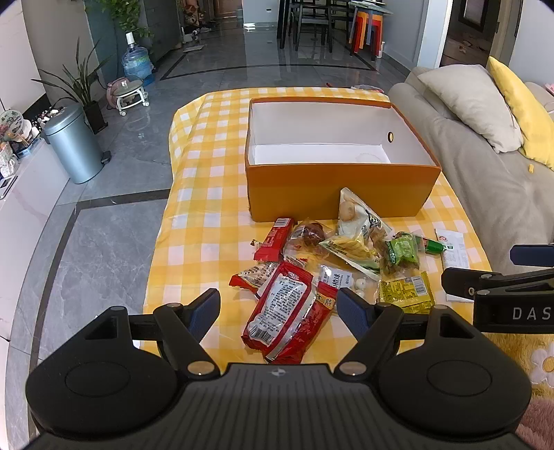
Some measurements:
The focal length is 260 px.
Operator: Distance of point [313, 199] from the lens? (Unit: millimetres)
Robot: 378
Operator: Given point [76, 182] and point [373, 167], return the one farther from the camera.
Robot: point [76, 182]
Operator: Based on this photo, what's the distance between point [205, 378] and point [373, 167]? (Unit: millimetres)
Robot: 336
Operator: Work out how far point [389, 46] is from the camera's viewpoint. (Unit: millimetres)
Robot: 2171
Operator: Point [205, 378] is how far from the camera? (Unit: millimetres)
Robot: 57
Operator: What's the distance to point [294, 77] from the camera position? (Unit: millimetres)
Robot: 1854
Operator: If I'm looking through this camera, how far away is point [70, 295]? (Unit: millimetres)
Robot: 740
